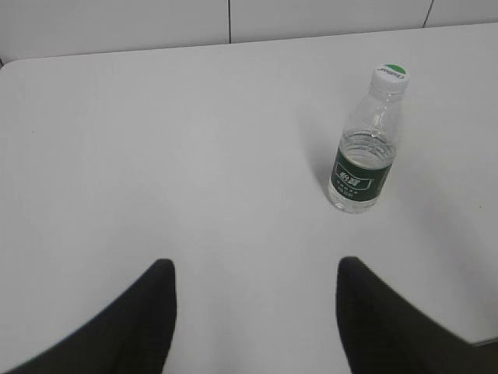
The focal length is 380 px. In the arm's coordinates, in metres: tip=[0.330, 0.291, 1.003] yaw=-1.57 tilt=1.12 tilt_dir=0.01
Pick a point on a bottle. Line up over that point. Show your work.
Bottle: pixel (362, 149)
Going straight down, the gripper lands: below the image
Offset right in the image ≈ 0.107 m
Offset up in the image ≈ 0.222 m
Image right, in the arm's axes = (cos(yaw), sin(yaw)) = (cos(-1.57), sin(-1.57)) = (0.001, -1.000)
Image up, in the arm's axes = (-sin(yaw), cos(yaw)) = (1.000, 0.001)
Move = offset right × image right + offset up × image up = 0.107 × (0.001, -1.000) + 0.222 × (1.000, 0.001) = (0.222, -0.107) m
Goal = tip + move = (0.330, 0.291) + (0.222, -0.107) = (0.552, 0.184) m
Length of the move = √(0.222² + (-0.107)²) = 0.246 m
Already lined up (within 0.02 m)? 0.246 ≥ 0.02, so no
